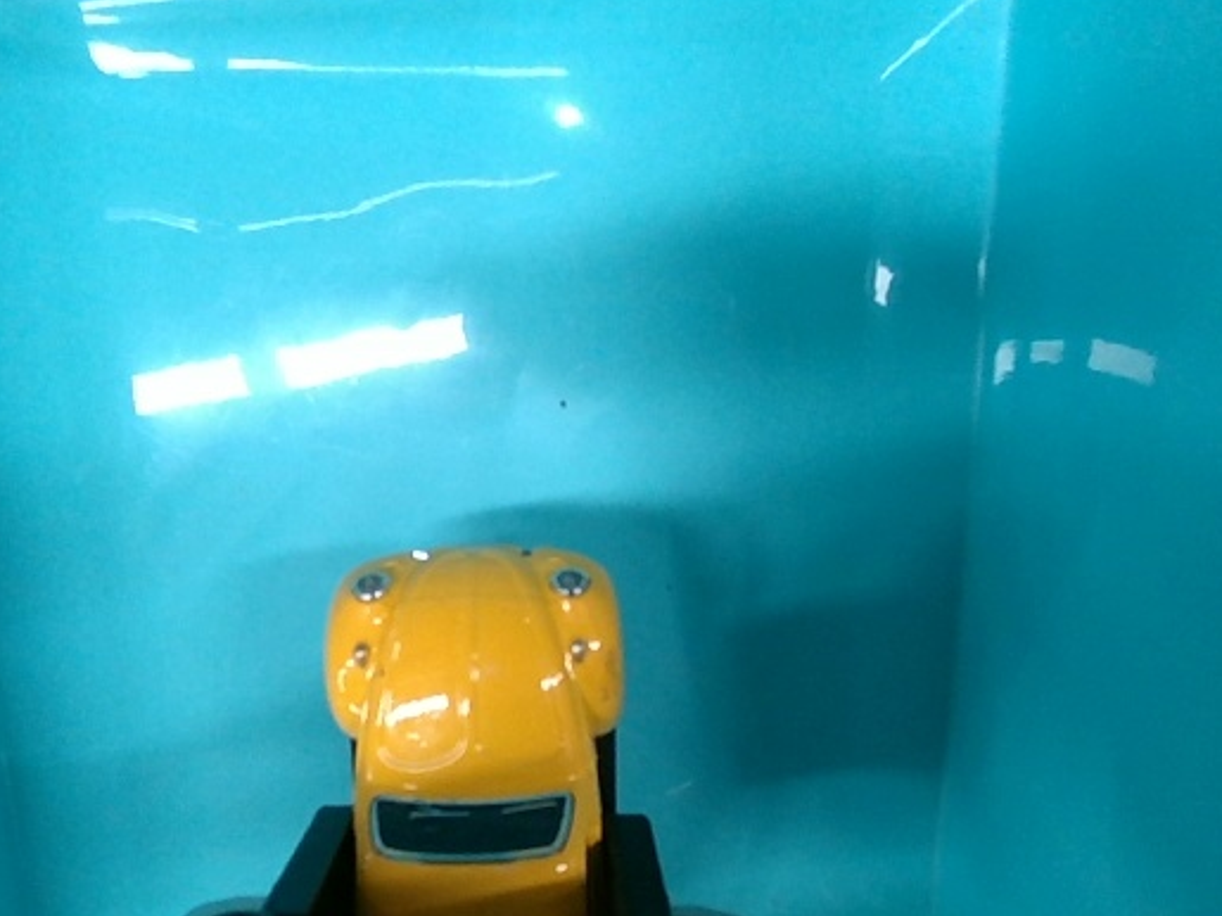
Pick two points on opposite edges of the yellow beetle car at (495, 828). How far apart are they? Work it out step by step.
True size ≈ 3.8 cm
Edges: (354, 828), (608, 828)
Apparent size = 608 − 354 = 254 px
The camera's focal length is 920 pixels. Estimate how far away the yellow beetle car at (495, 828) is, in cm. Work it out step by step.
Distance = focal length × true size ÷ apparent size = 920 × 3.8 ÷ 254 = 13.8 cm
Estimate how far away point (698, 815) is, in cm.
21.4
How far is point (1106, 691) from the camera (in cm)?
17.0
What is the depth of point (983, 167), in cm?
17.7
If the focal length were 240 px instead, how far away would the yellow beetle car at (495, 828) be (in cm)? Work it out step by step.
Distance = focal length × true size ÷ apparent size = 240 × 3.8 ÷ 254 = 3.6 cm
